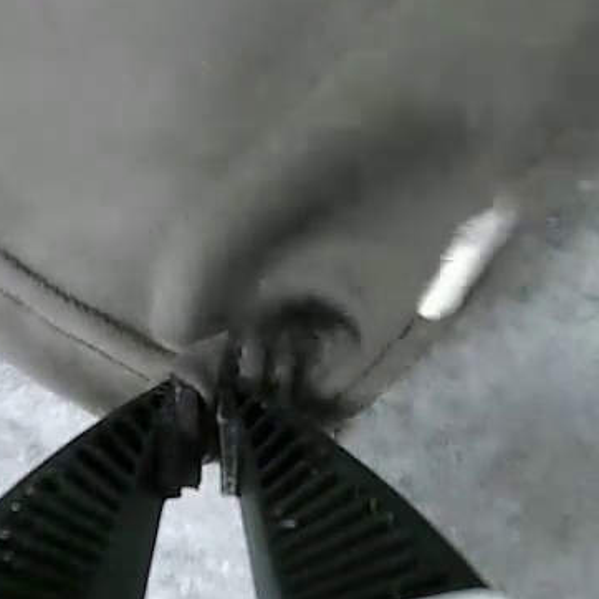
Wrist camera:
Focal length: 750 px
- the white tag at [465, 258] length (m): 0.029
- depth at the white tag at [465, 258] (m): 0.151
